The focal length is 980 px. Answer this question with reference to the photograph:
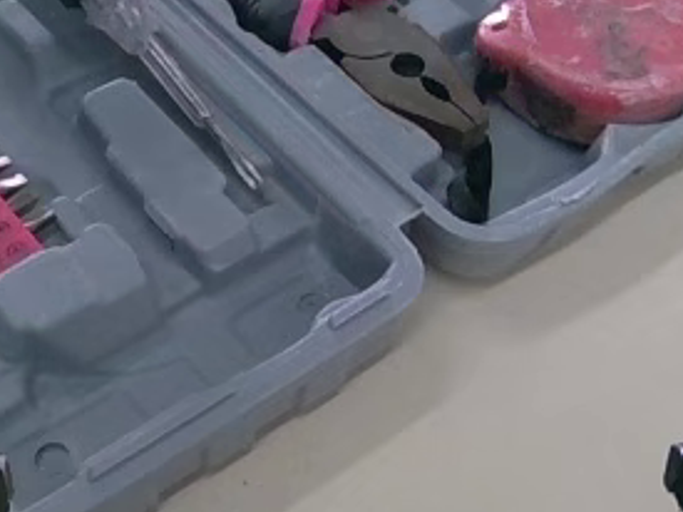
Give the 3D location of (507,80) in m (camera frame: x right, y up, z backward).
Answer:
(0.044, 0.046, -0.277)

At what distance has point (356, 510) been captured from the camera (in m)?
0.206

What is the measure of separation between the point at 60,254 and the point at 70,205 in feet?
0.075

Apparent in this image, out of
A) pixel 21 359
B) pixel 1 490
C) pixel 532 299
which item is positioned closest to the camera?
pixel 1 490

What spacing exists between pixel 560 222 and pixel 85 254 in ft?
0.366

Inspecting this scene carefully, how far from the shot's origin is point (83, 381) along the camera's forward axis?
0.213 metres

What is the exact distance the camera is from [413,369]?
23.2cm

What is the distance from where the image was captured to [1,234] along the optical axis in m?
0.229

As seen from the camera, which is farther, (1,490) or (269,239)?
(269,239)

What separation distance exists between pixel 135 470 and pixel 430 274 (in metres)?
0.097

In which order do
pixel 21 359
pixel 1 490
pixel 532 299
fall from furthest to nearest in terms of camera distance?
pixel 532 299 → pixel 21 359 → pixel 1 490

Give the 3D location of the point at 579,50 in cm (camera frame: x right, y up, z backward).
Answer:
(6.1, 5.2, -27.0)

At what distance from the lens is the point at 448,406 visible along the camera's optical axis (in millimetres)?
225

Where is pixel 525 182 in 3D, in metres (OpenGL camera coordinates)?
(0.048, 0.018, -0.266)

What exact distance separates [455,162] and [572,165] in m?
0.034

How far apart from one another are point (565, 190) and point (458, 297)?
0.035 metres

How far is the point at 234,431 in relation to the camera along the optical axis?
0.661ft

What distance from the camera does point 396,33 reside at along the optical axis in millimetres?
280

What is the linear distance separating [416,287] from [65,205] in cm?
9.0

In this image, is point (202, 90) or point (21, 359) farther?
point (202, 90)

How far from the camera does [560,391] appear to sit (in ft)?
0.751

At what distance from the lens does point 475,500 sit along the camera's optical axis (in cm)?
20.9
